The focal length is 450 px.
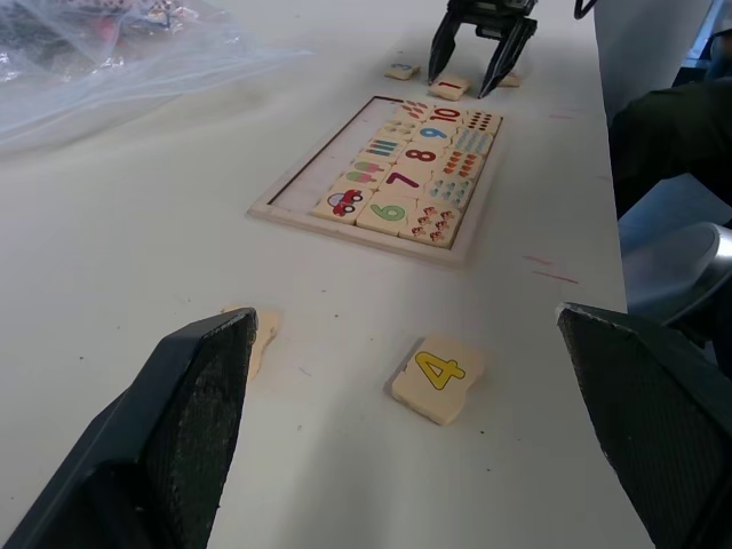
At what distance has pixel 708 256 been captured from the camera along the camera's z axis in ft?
1.416

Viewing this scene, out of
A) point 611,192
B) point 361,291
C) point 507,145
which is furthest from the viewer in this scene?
point 507,145

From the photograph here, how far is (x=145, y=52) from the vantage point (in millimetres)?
453

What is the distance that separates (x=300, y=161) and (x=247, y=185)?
0.143 ft

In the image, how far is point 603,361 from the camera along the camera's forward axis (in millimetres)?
86

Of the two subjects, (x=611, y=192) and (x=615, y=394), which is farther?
(x=611, y=192)

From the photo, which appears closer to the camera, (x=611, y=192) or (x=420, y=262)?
(x=420, y=262)

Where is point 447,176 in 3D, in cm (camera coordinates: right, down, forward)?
(5.2, -6.3, 29.9)

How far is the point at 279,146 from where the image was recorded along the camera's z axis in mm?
333

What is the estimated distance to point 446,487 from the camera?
0.154 meters

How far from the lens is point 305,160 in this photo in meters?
0.317

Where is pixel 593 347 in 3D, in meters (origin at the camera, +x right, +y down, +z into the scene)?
(0.045, 0.015, 0.090)

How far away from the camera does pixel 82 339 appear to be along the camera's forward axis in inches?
7.80

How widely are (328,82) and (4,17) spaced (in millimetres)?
318

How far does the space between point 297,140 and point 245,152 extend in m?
0.042

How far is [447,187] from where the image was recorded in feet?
0.949

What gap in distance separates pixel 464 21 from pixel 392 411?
0.395 metres

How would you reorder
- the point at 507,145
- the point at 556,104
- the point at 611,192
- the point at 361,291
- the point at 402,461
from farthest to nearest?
the point at 556,104 > the point at 507,145 > the point at 611,192 > the point at 361,291 > the point at 402,461

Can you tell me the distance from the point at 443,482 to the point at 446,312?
81mm

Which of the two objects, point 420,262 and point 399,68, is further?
point 399,68

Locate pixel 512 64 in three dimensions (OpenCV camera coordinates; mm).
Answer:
(131, -189, 410)

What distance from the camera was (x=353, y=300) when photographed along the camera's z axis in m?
0.219

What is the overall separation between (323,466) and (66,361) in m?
0.120
